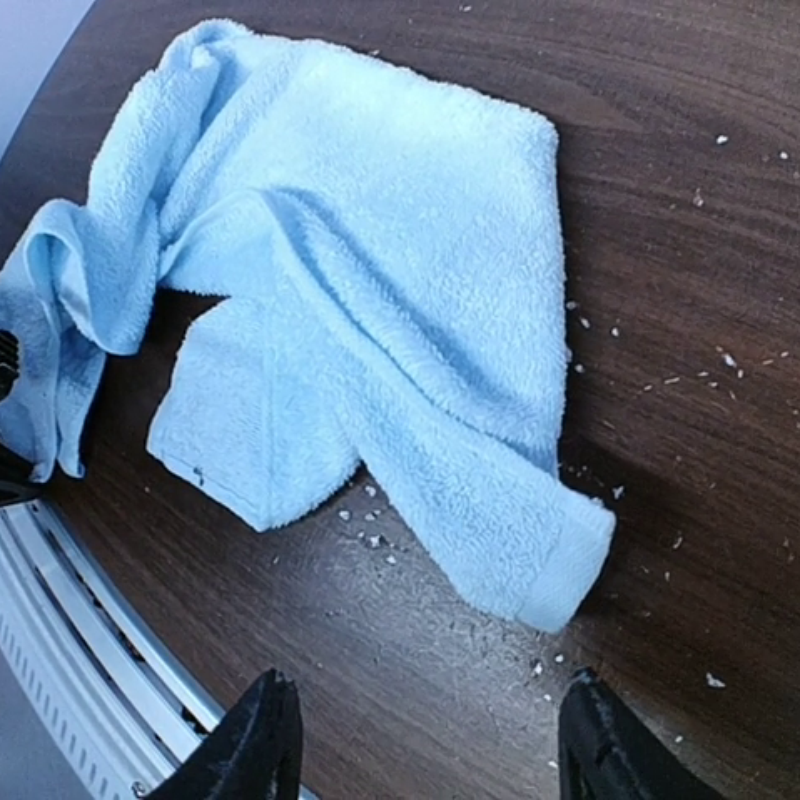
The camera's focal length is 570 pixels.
horizontal and vertical fingertip correction for the towel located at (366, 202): 20 millimetres left and 72 millimetres up.
axial distance tip to the towel: 142 millimetres.
